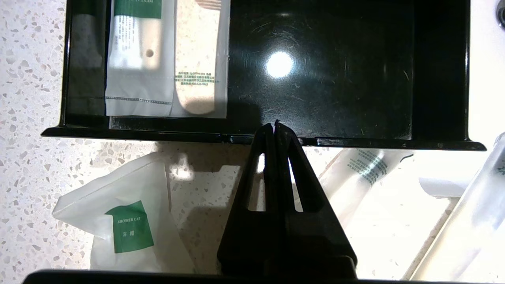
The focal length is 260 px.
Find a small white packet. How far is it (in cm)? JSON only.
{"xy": [139, 90], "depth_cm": 15.4}
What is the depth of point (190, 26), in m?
0.157
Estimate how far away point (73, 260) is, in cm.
17.1
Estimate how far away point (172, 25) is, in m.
0.155
